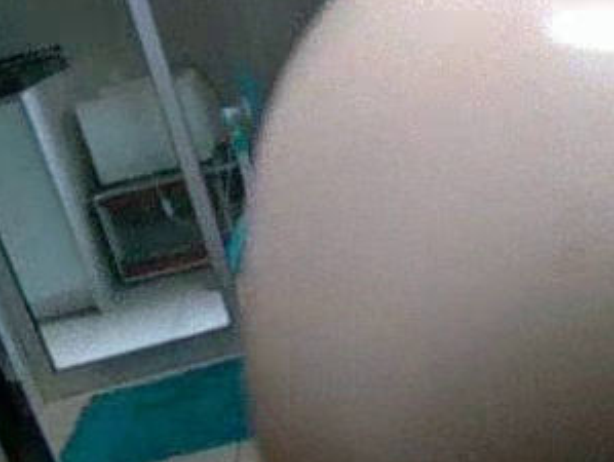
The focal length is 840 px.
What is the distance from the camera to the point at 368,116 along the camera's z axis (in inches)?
3.23

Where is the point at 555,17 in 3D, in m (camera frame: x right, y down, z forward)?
(0.023, -0.020, 0.075)

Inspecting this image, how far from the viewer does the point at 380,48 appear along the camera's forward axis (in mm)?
84

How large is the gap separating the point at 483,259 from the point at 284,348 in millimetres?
27

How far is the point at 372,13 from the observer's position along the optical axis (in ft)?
0.289

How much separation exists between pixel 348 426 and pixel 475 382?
17 mm

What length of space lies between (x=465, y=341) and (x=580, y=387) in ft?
0.035

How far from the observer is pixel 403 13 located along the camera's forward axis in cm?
8.4

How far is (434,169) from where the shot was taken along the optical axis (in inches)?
2.96

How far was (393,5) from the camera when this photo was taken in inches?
3.38

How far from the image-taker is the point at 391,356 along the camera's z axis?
0.078 metres

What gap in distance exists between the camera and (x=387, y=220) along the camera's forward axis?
0.077 m

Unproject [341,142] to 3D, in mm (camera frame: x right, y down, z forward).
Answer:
(4, -9, 84)

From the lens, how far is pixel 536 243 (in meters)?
0.069

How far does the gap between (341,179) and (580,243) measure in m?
0.025

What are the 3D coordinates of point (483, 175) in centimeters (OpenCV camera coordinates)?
(1.5, -0.5, 7.2)
